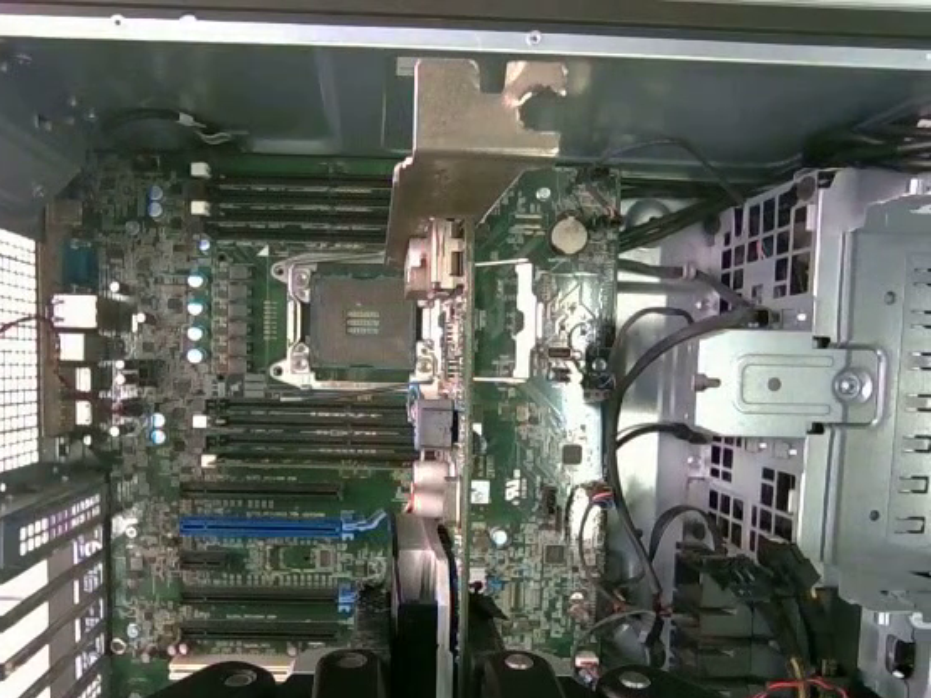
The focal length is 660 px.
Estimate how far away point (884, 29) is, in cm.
22.3
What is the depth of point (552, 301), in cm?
37.0
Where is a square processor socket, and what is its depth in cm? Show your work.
Location: (363, 317)
Opposite edges: (309, 320), (414, 322)
Size in pixels = sqrt((414 - 309)**2 + (322 - 320)**2) = 105 px
Physical size ~ 5.9 cm
Depth = focal length * physical size / size in pixels = 660 * 5.9 / 105 = 37.1 cm
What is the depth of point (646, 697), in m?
0.096
